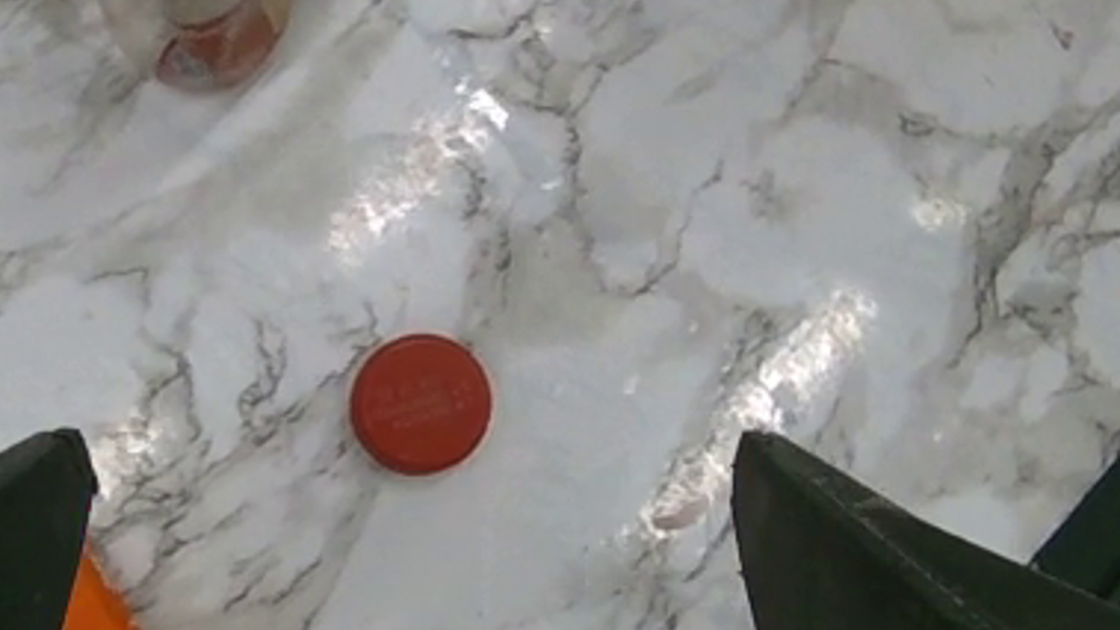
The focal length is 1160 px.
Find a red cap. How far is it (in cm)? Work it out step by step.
Location: (421, 403)
Endpoints: (350, 403), (492, 403)
Size in the image = 492 - 350 = 142 px
True size: about 4.0 cm
Depth = focal length * true size / size in the image = 1160 * 4.0 / 142 = 32.7 cm
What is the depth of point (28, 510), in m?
0.131
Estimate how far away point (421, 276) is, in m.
0.344
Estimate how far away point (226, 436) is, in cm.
32.6
